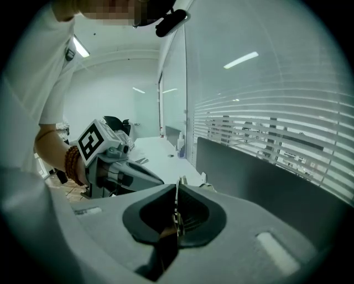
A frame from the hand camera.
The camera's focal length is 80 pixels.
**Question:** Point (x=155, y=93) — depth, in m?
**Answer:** 2.11

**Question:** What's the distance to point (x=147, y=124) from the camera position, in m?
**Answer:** 2.23

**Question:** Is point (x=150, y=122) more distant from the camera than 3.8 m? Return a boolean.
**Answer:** false

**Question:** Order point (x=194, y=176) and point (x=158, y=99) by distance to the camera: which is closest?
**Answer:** point (x=194, y=176)

